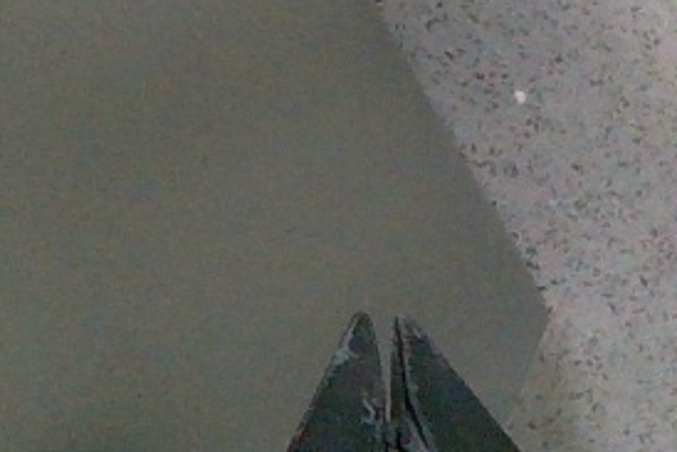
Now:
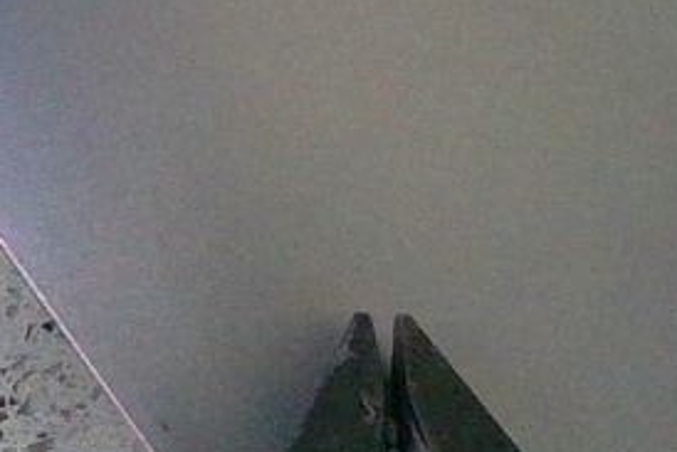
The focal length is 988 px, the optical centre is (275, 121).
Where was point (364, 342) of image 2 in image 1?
on the gripper
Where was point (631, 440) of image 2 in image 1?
out of view
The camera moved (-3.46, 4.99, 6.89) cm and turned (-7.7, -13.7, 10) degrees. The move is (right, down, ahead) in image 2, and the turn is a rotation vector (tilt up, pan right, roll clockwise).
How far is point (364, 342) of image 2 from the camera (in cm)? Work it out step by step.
In image 1: it moves with the camera, so can't triangulate
Depth ≈ 9.3 cm
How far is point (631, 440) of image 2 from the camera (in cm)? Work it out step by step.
In image 1: out of view, so can't triangulate
Depth ≈ 12.6 cm
